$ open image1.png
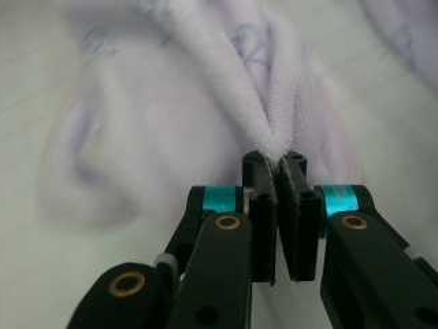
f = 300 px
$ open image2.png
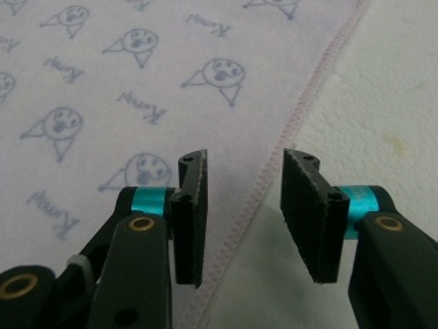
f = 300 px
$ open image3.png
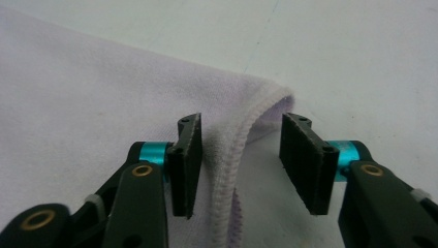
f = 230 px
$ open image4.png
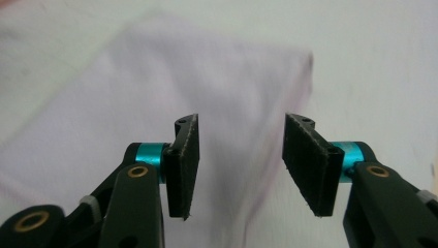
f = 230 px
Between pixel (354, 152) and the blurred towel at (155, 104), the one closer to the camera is pixel (354, 152).
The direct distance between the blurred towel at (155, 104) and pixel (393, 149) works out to 19.4cm.
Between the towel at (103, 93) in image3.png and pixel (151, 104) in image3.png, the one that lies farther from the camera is the towel at (103, 93) in image3.png.
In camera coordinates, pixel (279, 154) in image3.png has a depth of 10.9cm.
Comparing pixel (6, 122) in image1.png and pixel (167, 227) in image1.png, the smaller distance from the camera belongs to pixel (167, 227) in image1.png.
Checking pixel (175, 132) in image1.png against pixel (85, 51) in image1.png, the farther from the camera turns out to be pixel (85, 51) in image1.png.
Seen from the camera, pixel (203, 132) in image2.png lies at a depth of 13.2cm.
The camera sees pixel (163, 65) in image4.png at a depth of 23.0cm.
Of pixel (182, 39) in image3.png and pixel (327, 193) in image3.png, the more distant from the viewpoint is pixel (182, 39) in image3.png.
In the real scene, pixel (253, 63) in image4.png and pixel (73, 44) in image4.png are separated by 21.4cm, point to point.
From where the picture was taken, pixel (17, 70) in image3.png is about 16.7cm away.
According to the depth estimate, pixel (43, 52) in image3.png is 17.3cm from the camera.
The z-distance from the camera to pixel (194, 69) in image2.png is 15.0cm.
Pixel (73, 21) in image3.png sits 18.6cm from the camera.
